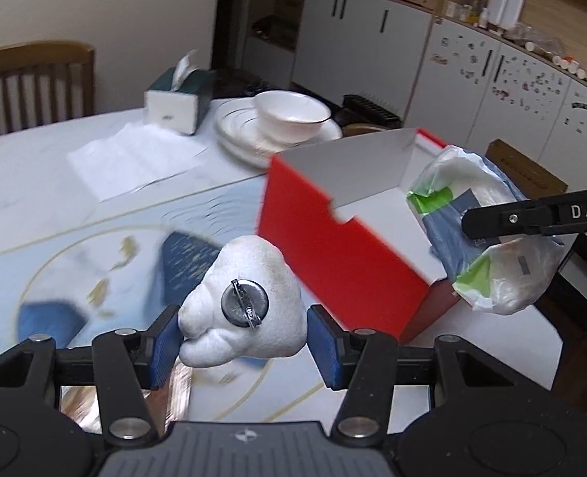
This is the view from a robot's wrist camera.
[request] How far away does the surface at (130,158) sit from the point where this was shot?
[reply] approximately 20.8 in
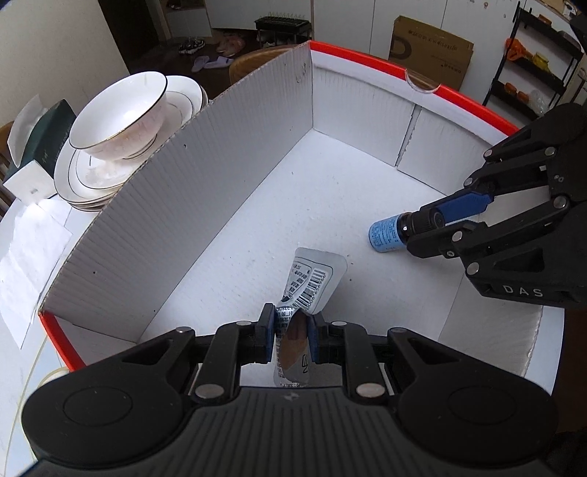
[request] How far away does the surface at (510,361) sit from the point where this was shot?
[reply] approximately 3.5 in
